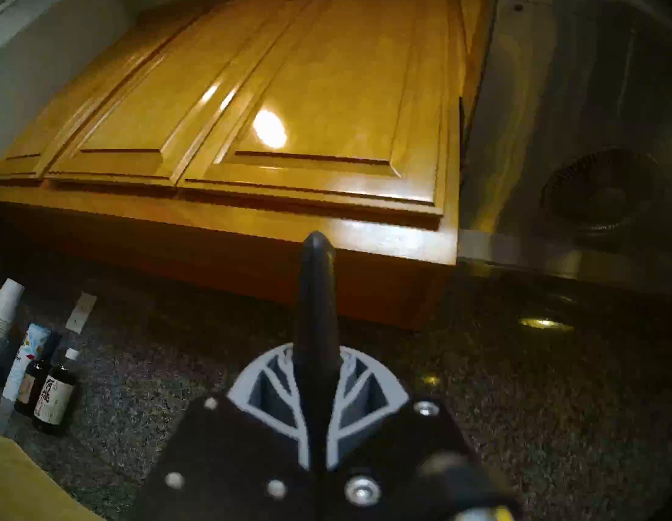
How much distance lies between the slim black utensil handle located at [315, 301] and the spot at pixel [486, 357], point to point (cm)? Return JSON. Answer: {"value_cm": 57.1}
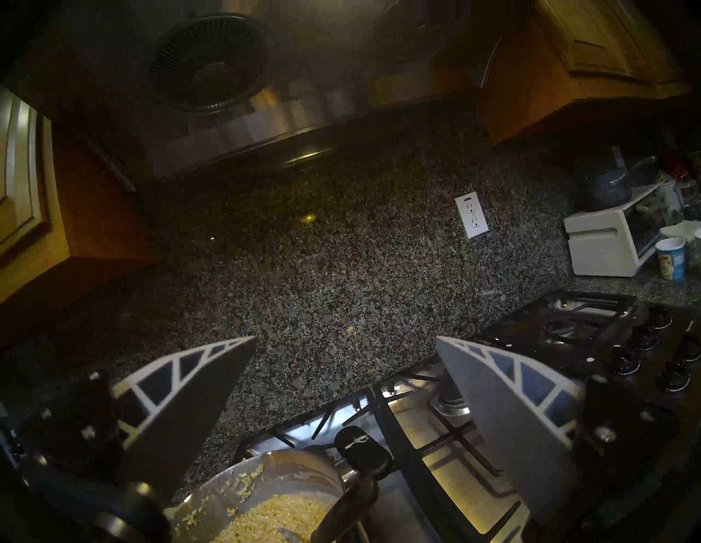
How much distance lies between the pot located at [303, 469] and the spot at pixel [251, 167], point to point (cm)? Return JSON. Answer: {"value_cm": 57.9}
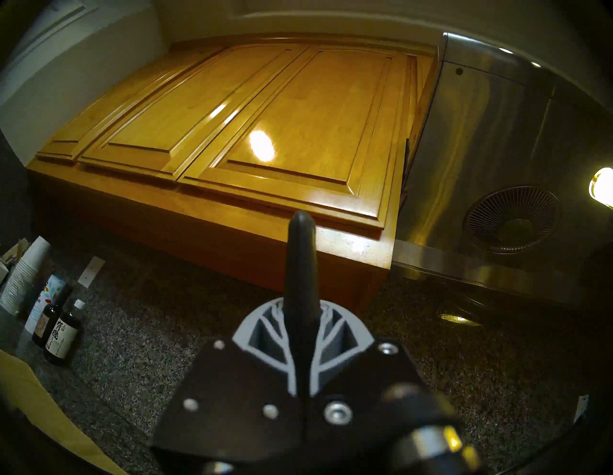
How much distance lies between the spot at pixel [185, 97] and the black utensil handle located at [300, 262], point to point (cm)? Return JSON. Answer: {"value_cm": 82.4}
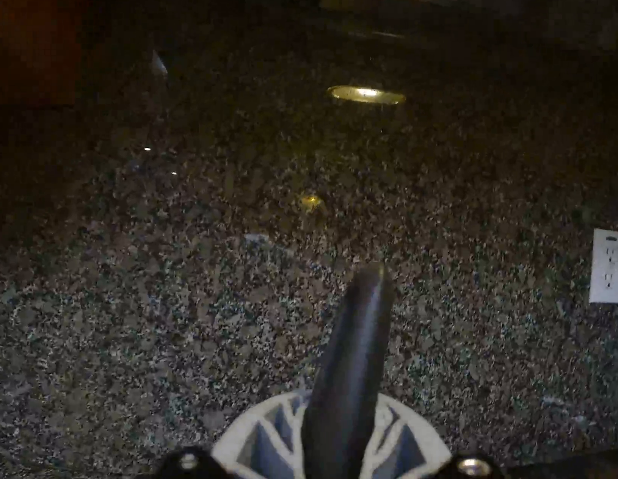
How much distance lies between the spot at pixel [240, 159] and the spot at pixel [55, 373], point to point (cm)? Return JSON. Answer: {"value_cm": 34.5}
